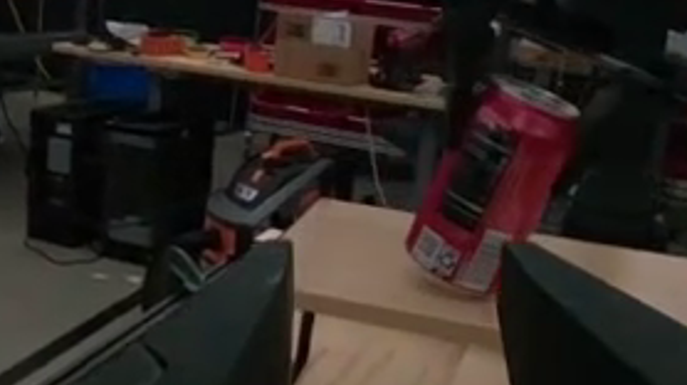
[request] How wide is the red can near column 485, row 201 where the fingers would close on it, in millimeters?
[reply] 62
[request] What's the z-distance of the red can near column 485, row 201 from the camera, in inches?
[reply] 18.0
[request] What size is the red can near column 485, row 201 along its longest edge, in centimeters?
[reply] 13.1
